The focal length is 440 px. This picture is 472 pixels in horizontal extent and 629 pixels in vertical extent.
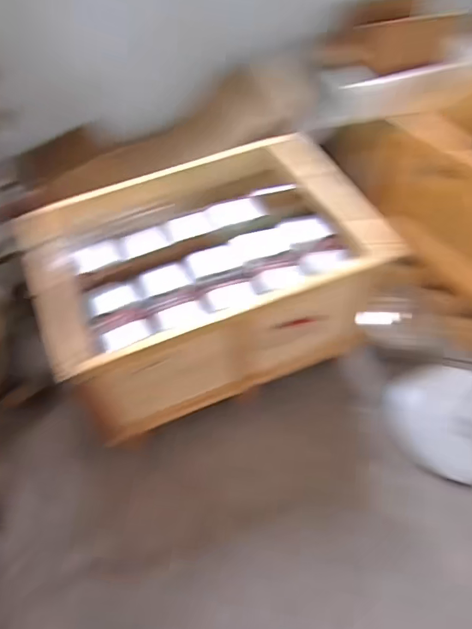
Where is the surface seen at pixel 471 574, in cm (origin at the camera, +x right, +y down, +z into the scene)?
(66.6, 73.9, 124.3)

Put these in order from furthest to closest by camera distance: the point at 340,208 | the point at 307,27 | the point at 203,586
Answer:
1. the point at 307,27
2. the point at 340,208
3. the point at 203,586

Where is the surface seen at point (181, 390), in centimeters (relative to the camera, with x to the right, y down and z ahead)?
(-17.3, 24.0, 136.8)

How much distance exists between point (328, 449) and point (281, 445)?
15.0 cm

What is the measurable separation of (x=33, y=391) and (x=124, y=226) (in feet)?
2.095

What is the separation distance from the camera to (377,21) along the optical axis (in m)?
1.554

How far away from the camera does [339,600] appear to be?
122.6 centimetres

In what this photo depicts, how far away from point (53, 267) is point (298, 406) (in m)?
0.897

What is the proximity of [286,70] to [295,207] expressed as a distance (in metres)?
0.625

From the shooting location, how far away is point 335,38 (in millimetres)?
1616

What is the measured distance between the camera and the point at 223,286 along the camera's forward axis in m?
1.325

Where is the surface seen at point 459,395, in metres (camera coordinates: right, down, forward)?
(0.719, 0.262, 1.437)

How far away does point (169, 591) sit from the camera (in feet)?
4.111

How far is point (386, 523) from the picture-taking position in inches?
52.23

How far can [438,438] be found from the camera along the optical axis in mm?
1476

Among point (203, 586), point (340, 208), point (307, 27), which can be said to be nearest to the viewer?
point (203, 586)

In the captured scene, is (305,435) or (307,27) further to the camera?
(307,27)

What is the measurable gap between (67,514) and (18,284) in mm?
799

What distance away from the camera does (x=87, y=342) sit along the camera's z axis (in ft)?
3.877

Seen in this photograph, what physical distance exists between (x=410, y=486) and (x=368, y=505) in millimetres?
142

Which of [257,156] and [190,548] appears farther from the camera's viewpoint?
[257,156]

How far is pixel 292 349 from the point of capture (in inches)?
56.41

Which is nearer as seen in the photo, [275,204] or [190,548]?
[190,548]
